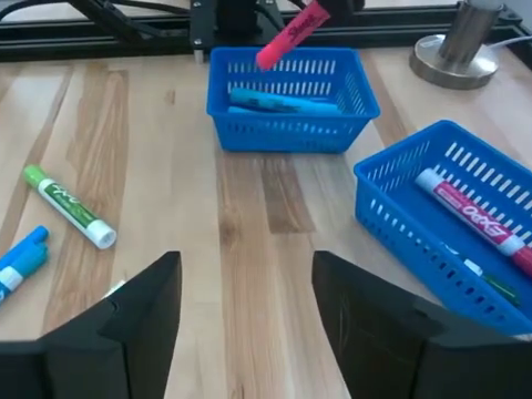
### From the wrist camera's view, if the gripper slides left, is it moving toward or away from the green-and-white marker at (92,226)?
toward

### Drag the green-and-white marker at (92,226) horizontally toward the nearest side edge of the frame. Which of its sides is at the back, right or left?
right

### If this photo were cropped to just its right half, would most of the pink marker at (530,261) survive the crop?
yes

